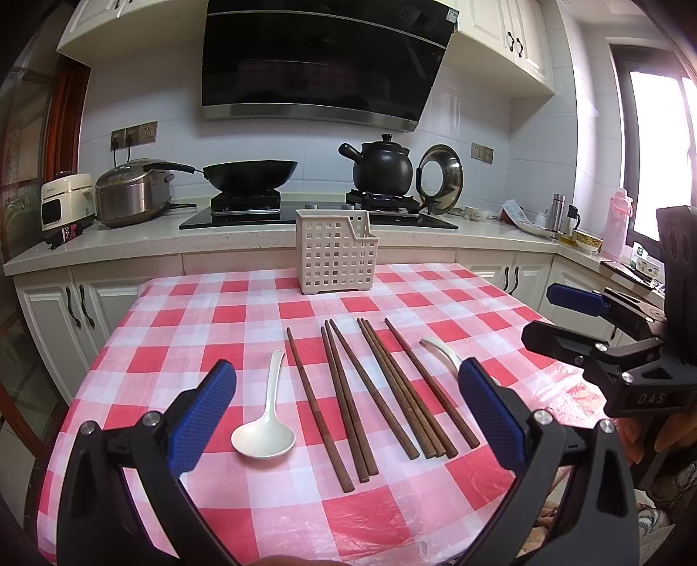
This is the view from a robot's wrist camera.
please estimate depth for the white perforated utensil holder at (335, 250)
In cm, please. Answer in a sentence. The white perforated utensil holder at (335, 250) appears at a camera distance of 48.1 centimeters.
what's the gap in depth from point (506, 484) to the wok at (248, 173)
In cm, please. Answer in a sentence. The difference in camera distance, the wok at (248, 173) minus point (506, 484), is 50.7 centimeters.
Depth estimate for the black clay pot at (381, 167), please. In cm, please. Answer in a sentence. The camera is separated from the black clay pot at (381, 167) by 81.0 centimeters.
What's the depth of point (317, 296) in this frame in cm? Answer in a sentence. Seen from the camera, point (317, 296) lies at a depth of 49.8 centimeters.
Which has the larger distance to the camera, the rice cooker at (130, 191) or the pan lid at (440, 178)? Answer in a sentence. Of the rice cooker at (130, 191) and the pan lid at (440, 178), the one with the larger depth is the pan lid.
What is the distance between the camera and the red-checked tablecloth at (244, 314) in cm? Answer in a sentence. The photo places the red-checked tablecloth at (244, 314) at a depth of 41.7 centimeters.
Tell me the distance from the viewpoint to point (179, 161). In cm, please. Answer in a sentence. The depth of point (179, 161) is 89.1 centimeters.
